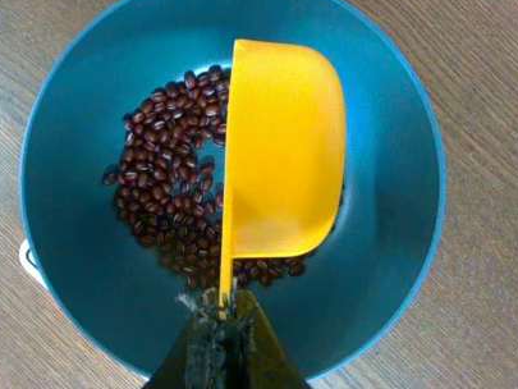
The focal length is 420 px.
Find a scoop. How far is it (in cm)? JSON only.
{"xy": [283, 165], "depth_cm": 10.3}
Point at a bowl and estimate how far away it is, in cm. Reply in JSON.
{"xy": [70, 147], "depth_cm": 18.8}
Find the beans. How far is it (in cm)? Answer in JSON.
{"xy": [163, 190], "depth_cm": 22.2}
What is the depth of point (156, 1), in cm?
16.8
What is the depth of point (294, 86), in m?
0.107
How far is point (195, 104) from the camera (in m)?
0.222
